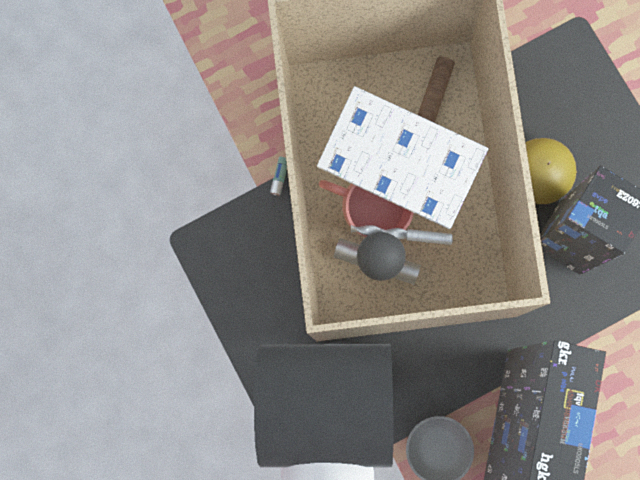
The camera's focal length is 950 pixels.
Operator: Could you estimate how far the bowl located at (x=439, y=449) is from the camera, in cm? Use a full sentence.
Robot: In camera coordinates, the bowl located at (x=439, y=449) has a depth of 120 cm.
Operator: Tell me if the spot at pixel (x=466, y=272) is beyond 50 cm from the camera.
Robot: yes
Operator: Estimate the distance from the camera to the battery located at (x=279, y=176). (in cm) Use a full sentence.
Robot: The battery located at (x=279, y=176) lies at roughly 125 cm from the camera.
Operator: Which of the ball located at (x=381, y=256) and the spot at pixel (x=173, y=209) is at the front, depth-wise? Use a full sentence.
Robot: In the depth comparison of the ball located at (x=381, y=256) and the spot at pixel (x=173, y=209), the closer one is the ball located at (x=381, y=256).
Operator: How far away from the viewer does the spot at pixel (x=333, y=92) sit, in cm? Use a full sentence.
Robot: The z-distance from the camera to the spot at pixel (x=333, y=92) is 127 cm.
